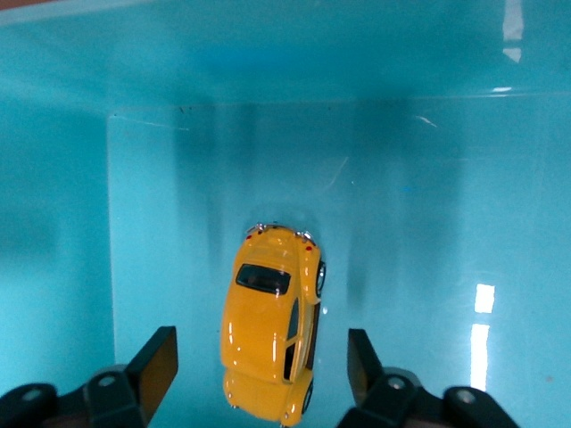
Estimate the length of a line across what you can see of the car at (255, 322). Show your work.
Real size ≈ 5.0 cm
Edge pixels: (222, 319), (316, 329)
Apparent size = √((316 − 222)² + (329 − 319)²) = 95 px
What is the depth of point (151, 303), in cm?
23.1
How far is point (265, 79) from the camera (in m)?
0.150
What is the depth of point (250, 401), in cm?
17.2
